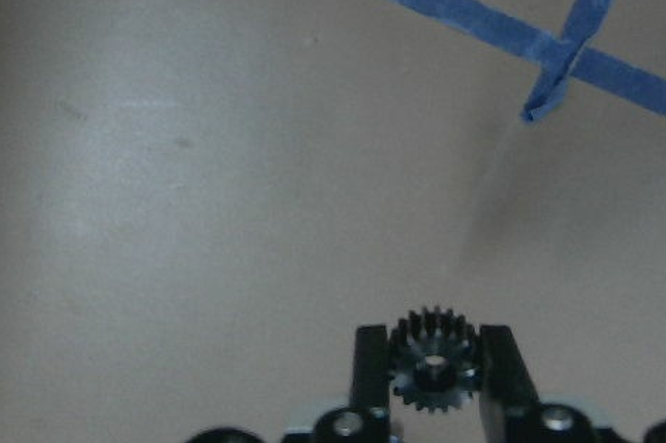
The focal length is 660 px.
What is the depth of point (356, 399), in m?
0.121
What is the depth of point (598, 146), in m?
0.201
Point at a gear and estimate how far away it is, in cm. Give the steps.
Position in the image: (432, 343)
Edges: (432, 312), (436, 408)
Apparent size = sqrt((436 - 432)^2 + (408 - 312)^2) = 96 px
Real size: about 2.0 cm
Depth = focal length * real size / apparent size = 660 * 2.0 / 96 = 13.8 cm
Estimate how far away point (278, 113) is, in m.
0.200
